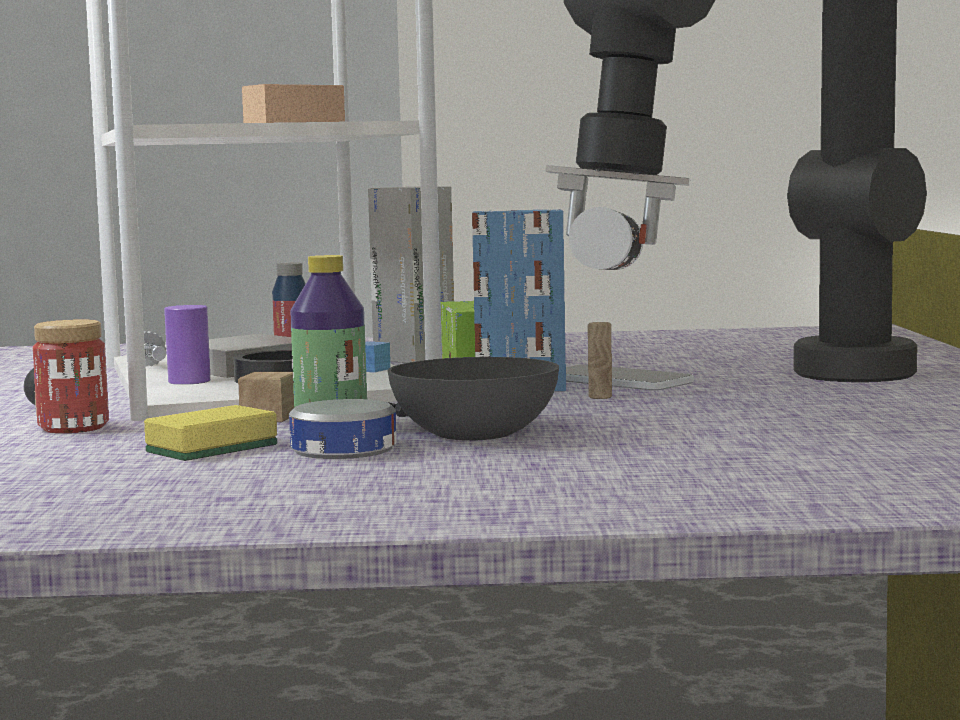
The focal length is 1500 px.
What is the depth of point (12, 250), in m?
5.230
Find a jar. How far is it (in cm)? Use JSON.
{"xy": [70, 376], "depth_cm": 130.3}
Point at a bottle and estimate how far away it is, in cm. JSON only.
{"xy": [328, 336], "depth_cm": 127.2}
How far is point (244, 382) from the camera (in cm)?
134.5
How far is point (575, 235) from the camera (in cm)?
125.7
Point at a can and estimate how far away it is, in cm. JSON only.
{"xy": [342, 428], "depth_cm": 116.4}
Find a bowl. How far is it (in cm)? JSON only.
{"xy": [474, 399], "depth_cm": 119.4}
